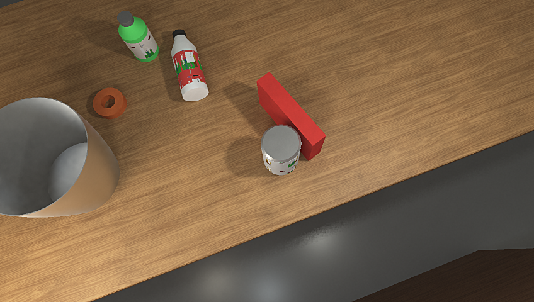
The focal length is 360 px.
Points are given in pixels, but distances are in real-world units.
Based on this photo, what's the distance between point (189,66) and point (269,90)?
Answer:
approx. 199 mm
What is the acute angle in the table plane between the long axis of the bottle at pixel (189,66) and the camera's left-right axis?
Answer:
approx. 73°
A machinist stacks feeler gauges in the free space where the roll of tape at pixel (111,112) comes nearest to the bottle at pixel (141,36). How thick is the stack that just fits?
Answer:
approx. 89 mm
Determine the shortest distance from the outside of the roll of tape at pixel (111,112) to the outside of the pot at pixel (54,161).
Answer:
approx. 54 mm
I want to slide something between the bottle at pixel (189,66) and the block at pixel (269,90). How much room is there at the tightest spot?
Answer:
approx. 111 mm
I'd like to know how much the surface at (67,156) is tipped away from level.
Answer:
approx. 0°
